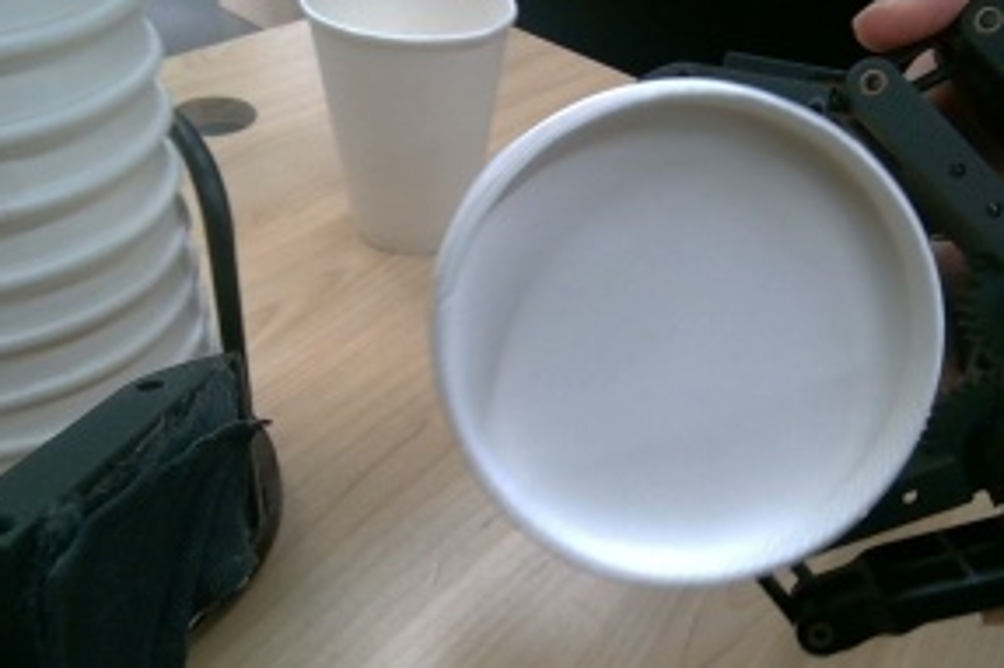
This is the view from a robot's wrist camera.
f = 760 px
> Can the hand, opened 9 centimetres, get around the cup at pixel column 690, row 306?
yes
